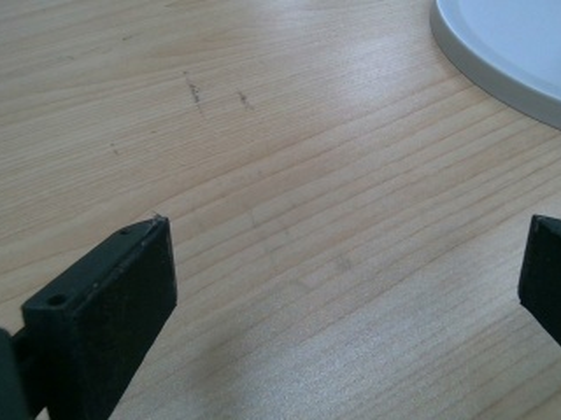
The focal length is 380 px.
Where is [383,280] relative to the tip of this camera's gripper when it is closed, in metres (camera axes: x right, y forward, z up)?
(0.015, 0.008, -0.016)

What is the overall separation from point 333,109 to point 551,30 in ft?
0.372

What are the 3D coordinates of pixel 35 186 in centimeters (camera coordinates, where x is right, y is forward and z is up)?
(-10.1, 16.3, 1.0)

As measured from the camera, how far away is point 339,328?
0.113m

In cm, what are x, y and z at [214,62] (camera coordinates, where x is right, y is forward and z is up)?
(-3.5, 20.5, 7.9)

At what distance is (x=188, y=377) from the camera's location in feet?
0.360

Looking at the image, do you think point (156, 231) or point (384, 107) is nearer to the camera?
point (156, 231)

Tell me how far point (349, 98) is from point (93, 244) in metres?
0.124

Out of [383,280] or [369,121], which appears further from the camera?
[369,121]

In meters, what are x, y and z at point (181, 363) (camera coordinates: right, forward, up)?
(-0.029, 0.112, -0.045)

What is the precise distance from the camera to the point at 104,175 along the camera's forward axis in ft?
0.534

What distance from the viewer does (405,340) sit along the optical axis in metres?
0.108

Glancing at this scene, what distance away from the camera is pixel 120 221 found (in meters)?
0.147

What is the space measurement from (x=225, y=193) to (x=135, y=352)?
0.079m

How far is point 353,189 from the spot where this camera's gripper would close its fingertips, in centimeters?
3.6

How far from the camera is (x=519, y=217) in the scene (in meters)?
0.127

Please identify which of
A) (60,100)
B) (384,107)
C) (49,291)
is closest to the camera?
(49,291)

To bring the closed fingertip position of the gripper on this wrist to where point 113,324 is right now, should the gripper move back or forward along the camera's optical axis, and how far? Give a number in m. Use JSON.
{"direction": "back", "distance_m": 0.041}

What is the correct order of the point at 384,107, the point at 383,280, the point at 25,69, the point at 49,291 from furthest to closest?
1. the point at 25,69
2. the point at 384,107
3. the point at 383,280
4. the point at 49,291

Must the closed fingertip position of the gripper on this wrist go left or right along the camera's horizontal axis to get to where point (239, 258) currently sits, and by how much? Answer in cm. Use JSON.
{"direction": "left", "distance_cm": 3.1}

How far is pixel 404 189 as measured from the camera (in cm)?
14.0

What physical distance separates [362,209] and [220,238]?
5.2 centimetres

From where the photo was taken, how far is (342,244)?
0.425ft

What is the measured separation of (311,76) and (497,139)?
0.299 feet

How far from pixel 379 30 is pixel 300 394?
0.623 ft

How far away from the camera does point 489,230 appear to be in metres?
0.126

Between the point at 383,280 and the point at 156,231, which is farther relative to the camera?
the point at 383,280
